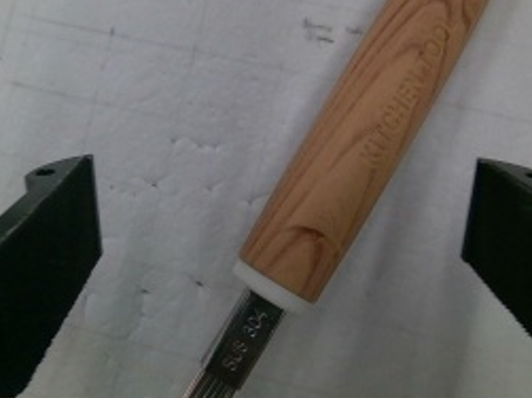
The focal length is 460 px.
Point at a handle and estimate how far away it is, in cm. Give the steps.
Pixel: (342, 168)
Opposite edges: (350, 64), (427, 109)
Span in pixels = √((427 − 350)² + (109 − 64)²) = 89 px
Real span ≈ 2.0 cm
Distance = focal length × real span ÷ span in pixels = 460 × 2.0 ÷ 89 = 10.3 cm
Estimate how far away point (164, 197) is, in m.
0.122
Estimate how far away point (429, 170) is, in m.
0.118
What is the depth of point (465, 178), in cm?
11.7
